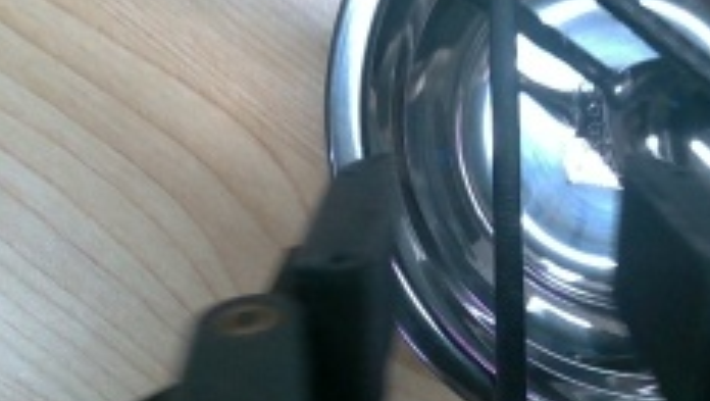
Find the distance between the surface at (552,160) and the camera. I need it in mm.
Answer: 163 mm
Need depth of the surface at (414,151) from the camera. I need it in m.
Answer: 0.139 m
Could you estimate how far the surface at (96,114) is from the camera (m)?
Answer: 0.182 m
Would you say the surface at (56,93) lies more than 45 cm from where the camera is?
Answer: no
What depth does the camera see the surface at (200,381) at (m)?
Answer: 0.064 m
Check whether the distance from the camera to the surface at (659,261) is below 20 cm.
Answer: yes
